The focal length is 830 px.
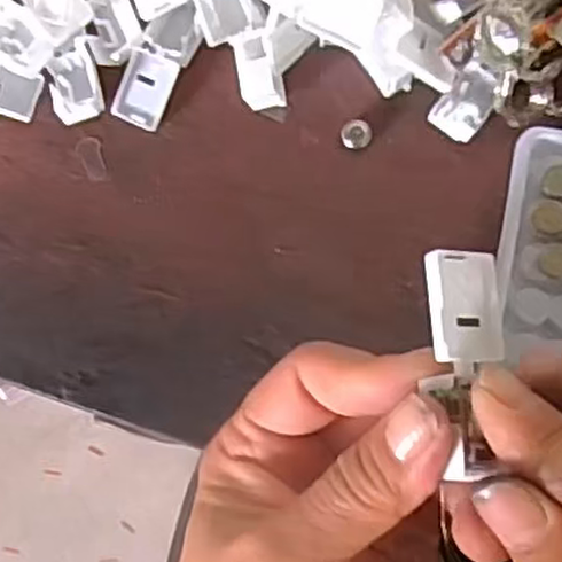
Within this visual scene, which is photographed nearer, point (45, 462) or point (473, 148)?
point (473, 148)

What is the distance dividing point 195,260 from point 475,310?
0.442 ft

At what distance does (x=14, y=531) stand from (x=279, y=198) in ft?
2.79

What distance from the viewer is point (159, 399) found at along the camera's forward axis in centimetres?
30.6

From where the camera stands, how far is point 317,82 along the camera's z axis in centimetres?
32.4

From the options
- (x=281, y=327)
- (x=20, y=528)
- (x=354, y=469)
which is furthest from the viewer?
(x=20, y=528)

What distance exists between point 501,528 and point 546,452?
0.064 ft

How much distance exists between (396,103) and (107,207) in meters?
0.12

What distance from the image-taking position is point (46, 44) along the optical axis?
1.030 feet

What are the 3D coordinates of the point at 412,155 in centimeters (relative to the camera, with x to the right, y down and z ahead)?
(4.9, -4.7, 31.6)

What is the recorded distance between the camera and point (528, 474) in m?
0.18

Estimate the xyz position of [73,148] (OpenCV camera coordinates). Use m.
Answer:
(-0.081, -0.052, 0.325)

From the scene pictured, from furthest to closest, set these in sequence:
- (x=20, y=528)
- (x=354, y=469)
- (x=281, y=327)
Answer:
(x=20, y=528) > (x=281, y=327) > (x=354, y=469)

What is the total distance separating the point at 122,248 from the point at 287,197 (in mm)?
66

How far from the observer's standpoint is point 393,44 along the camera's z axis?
1.010ft

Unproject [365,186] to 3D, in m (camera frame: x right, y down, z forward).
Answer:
(0.031, -0.035, 0.316)

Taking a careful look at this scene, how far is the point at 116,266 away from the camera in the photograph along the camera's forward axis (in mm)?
317

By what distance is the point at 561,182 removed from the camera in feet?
0.96

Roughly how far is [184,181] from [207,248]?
0.03m

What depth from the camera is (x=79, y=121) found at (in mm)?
322

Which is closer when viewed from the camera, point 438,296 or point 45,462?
point 438,296

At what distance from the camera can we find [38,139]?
0.33m
